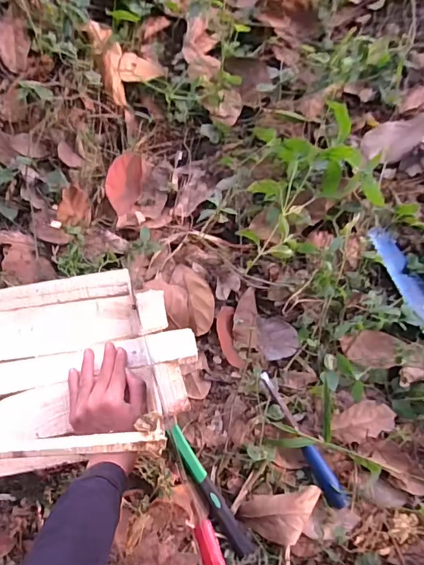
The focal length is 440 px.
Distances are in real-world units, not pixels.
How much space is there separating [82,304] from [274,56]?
0.591m

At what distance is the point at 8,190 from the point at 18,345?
28.1cm

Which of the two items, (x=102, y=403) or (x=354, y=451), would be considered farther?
(x=354, y=451)

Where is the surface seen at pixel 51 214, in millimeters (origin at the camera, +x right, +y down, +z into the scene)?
(-266, -102, 735)

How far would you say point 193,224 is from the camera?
29.70 inches

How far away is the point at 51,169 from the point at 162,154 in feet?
0.639

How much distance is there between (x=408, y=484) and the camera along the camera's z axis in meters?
0.650

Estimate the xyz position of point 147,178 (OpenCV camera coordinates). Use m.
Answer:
(-0.113, -0.158, 0.771)

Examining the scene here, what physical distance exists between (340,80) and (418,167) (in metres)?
0.200

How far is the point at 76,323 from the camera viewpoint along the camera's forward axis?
590 millimetres

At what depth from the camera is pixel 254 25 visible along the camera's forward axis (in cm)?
94.3

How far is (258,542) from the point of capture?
0.575 metres

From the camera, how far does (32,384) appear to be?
55.5 centimetres

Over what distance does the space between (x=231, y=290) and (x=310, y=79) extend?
1.372 feet

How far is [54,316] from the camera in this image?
590 mm

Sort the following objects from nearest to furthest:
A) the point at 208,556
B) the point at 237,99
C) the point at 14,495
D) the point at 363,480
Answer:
the point at 208,556, the point at 14,495, the point at 363,480, the point at 237,99

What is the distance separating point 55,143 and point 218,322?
16.02 inches

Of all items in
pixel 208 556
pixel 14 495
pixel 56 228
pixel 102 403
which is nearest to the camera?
pixel 208 556

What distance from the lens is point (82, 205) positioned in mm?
729

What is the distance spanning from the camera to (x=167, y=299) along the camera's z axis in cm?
68.0

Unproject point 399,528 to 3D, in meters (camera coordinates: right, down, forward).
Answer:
(0.271, 0.361, 0.608)

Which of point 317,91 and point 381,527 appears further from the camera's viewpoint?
point 317,91

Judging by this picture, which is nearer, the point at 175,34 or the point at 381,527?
the point at 381,527
